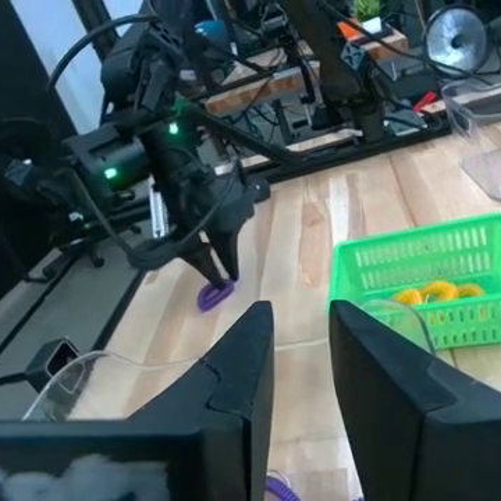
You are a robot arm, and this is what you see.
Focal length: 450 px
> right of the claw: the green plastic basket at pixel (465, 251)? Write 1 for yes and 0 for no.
1
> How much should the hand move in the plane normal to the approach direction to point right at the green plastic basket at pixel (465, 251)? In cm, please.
16.9 to the right, 9.2 down
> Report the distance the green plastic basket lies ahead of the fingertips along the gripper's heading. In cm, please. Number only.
28.8
